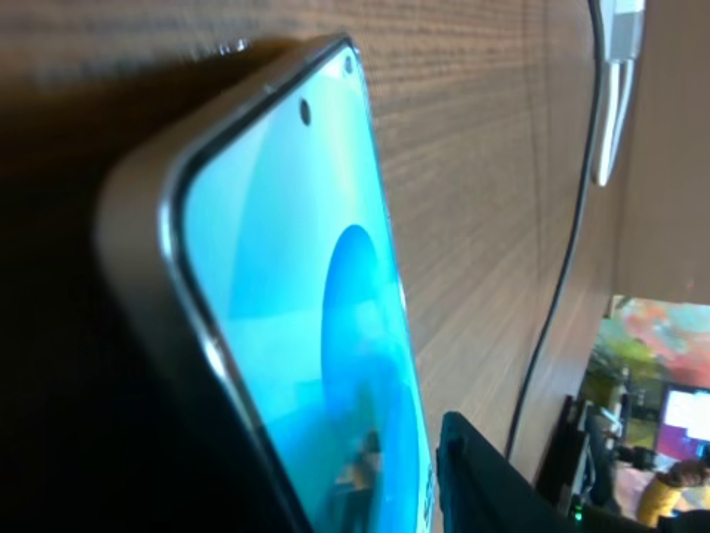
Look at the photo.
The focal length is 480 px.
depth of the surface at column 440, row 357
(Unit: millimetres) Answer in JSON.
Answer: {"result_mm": 169}
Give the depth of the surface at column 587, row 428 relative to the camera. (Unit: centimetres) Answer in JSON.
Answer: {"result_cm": 49.7}
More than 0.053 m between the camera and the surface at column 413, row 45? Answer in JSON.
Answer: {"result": true}
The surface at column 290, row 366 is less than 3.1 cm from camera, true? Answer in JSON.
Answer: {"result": false}
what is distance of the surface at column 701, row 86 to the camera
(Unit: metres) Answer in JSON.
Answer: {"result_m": 0.647}
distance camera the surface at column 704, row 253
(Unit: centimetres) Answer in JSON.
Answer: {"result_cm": 72.0}
